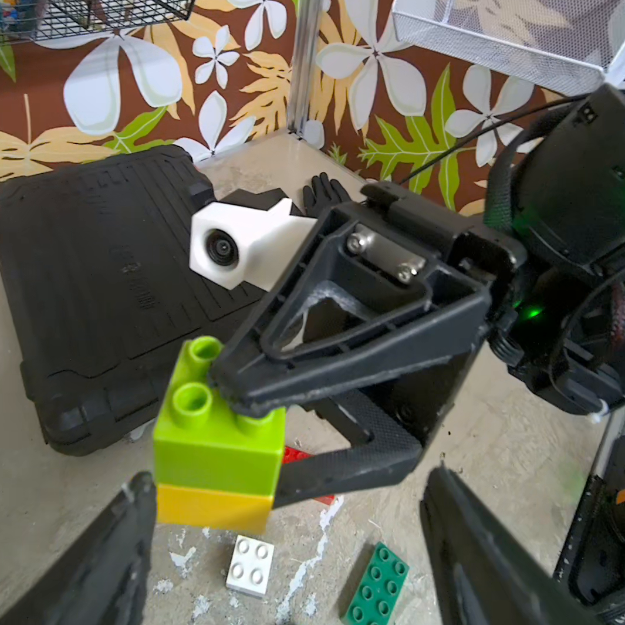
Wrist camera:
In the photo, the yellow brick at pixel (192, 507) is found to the left of the gripper.
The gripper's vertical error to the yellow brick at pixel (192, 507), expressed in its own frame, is 0.013m down.
